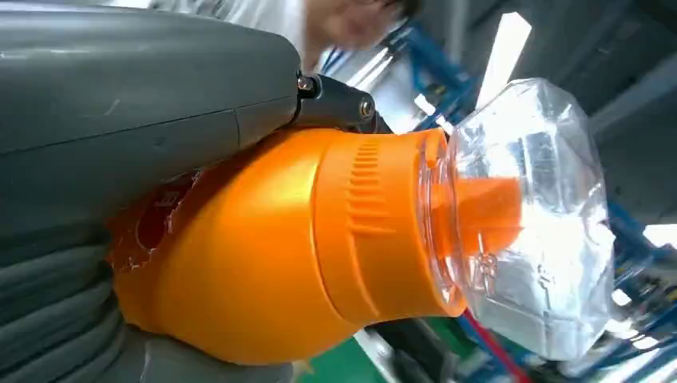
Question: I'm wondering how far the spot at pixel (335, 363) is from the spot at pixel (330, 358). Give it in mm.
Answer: ~12 millimeters

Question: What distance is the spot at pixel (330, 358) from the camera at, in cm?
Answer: ~61 centimeters

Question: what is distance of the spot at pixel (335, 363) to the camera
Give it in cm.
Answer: ~61 centimeters

